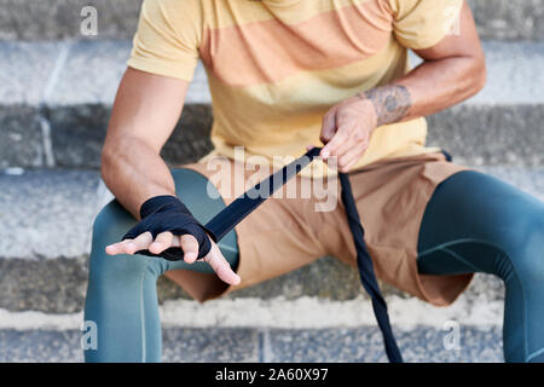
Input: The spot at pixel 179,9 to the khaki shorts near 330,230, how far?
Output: Around 39 cm.
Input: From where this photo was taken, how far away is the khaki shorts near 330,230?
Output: Somewhere near 145 cm.
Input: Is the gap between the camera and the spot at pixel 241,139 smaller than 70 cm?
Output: No
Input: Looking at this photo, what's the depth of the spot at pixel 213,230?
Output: 116 cm from the camera.
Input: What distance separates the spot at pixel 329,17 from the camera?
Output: Somewhere near 136 cm.
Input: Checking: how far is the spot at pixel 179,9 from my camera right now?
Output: Looks like 134 cm.
